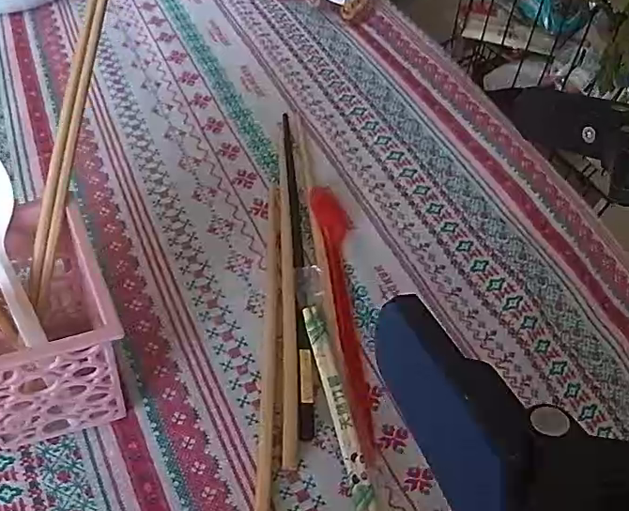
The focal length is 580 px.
Quick one: depth of the spot at pixel (x=607, y=252) in cm? Tell me briefly. 40.7 cm from the camera.
How much greater is the camera distance to the spot at pixel (x=17, y=503) than to the spot at pixel (x=581, y=113) in cm? Tell me briefly. The spot at pixel (x=17, y=503) is farther by 7.6 cm.
From the camera, how far is the spot at pixel (x=266, y=100) in cm? Tell me briefly. 45.1 cm.
Is the spot at pixel (x=587, y=334) in front of the spot at pixel (x=421, y=153), as seen from the camera? yep
What's the range from the camera to the spot at pixel (x=160, y=55) in cm? Tell me briefly. It's 46.2 cm away.
